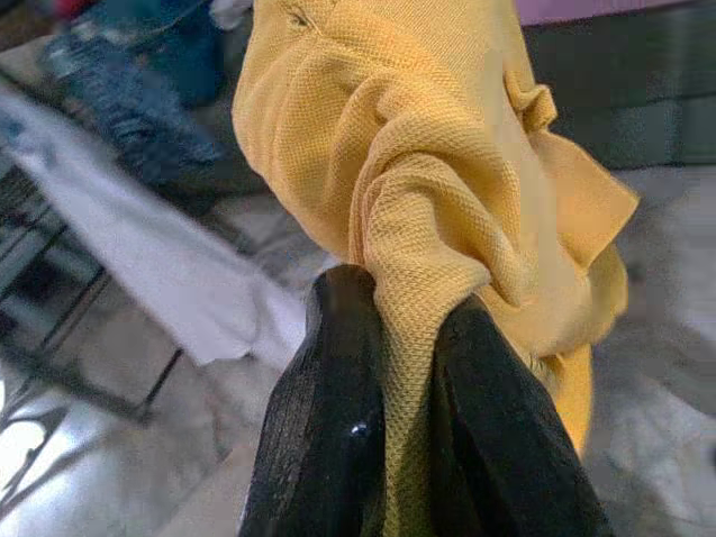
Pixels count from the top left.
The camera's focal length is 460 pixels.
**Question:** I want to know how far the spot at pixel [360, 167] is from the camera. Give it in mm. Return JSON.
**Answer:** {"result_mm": 108}

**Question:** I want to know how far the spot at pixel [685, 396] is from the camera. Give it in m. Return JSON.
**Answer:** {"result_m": 0.723}

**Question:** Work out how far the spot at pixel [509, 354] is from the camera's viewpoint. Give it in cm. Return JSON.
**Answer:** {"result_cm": 6.5}

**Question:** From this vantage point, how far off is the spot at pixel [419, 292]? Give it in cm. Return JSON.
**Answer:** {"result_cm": 7.1}

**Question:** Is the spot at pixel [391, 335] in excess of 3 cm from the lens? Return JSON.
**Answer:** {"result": true}

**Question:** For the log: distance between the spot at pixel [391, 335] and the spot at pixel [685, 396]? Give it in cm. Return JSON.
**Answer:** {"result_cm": 85.8}

